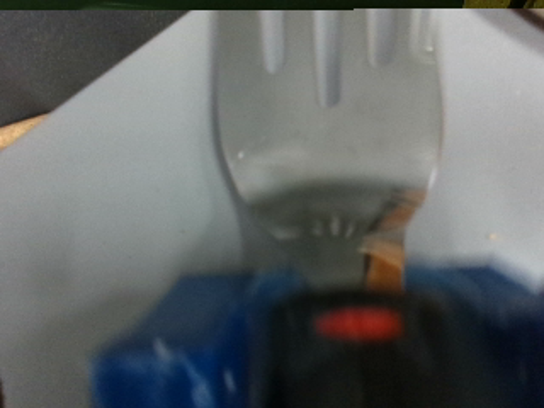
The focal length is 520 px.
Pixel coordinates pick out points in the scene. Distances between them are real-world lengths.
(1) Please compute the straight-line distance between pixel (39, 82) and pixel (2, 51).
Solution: 3.6 cm.
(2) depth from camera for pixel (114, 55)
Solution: 34.2 cm.
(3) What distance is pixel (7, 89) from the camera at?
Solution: 33.7 cm.
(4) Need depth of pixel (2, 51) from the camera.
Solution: 30.7 cm.
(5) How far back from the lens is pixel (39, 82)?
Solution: 34.1 cm.
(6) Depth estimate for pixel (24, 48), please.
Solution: 31.1 cm.
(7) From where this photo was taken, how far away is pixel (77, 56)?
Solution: 33.2 cm.
